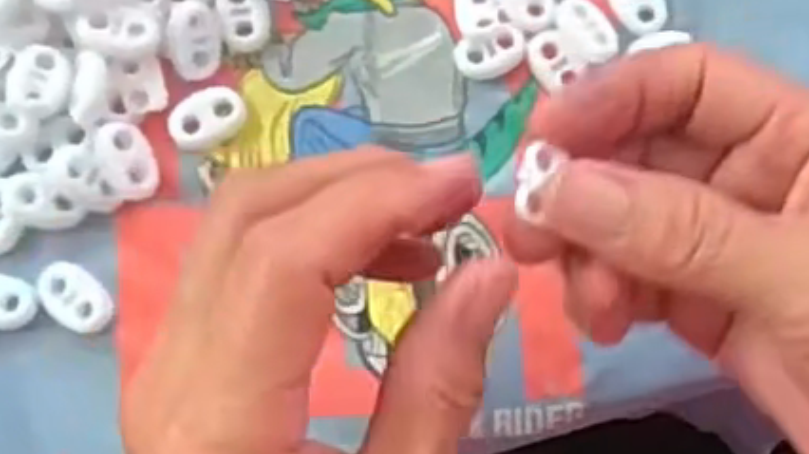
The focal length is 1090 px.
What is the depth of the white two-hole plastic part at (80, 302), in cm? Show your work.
Edge pixels: (38, 297), (113, 297)
Actual span ≈ 2.1 cm
Span in pixels = 113 - 38 = 75 px
Distance = focal length · actual span / span in pixels = 1090 · 2.1 / 75 = 30.5 cm
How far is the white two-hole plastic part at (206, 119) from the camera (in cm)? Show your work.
Edge pixels: (167, 119), (247, 119)
Actual span ≈ 2.3 cm
Span in pixels = 247 - 167 = 80 px
Distance = focal length · actual span / span in pixels = 1090 · 2.3 / 80 = 31.3 cm
